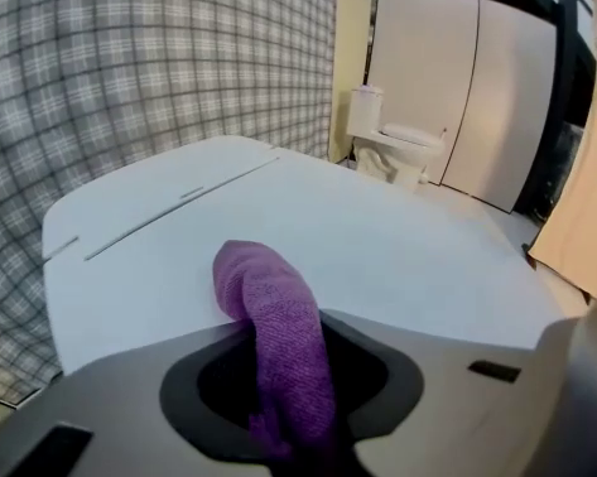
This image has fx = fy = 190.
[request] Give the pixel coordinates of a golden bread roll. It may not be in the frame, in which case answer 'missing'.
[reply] missing
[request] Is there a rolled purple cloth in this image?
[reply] yep
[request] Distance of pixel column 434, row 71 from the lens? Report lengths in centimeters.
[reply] 100.9 cm
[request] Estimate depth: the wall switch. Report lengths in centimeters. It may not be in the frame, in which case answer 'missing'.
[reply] missing
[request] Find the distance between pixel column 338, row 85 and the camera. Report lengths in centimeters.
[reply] 97.1 cm
